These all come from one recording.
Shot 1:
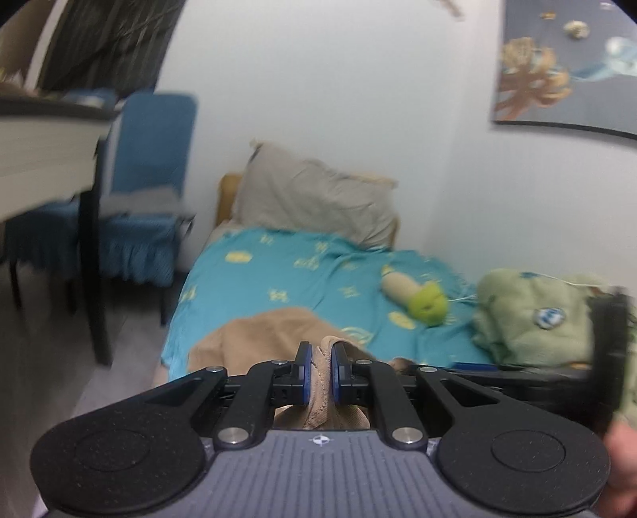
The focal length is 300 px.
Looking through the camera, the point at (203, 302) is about 57.0 cm away.
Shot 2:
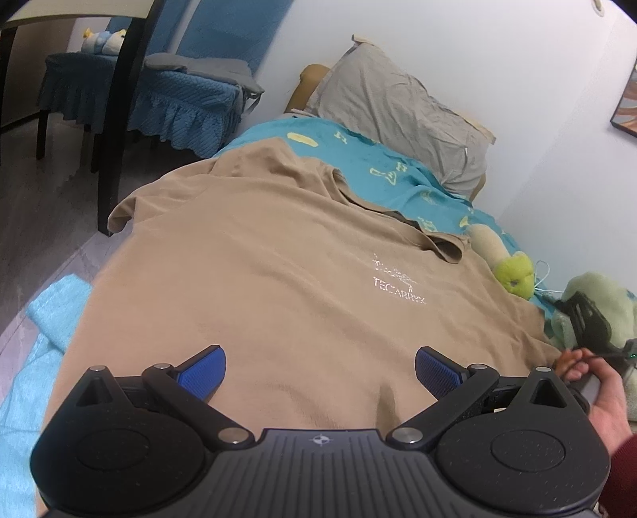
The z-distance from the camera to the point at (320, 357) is 18.1 cm.
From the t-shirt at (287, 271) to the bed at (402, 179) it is 56.1 cm.
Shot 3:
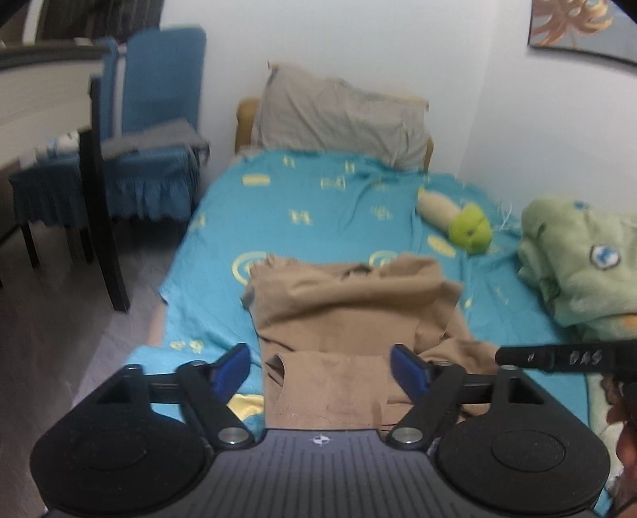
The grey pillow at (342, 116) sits 97.3 cm from the camera.
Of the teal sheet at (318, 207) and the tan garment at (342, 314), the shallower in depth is the tan garment.
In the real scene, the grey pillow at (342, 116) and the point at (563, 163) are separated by 86.3 cm, point to point.
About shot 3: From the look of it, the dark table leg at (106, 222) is 63.9 cm from the camera.
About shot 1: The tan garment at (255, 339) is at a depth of 41.1 cm.
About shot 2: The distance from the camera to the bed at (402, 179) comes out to 67.9 cm.
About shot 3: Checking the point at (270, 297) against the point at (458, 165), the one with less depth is the point at (270, 297).
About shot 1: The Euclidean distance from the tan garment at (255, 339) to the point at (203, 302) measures 21.8 cm.
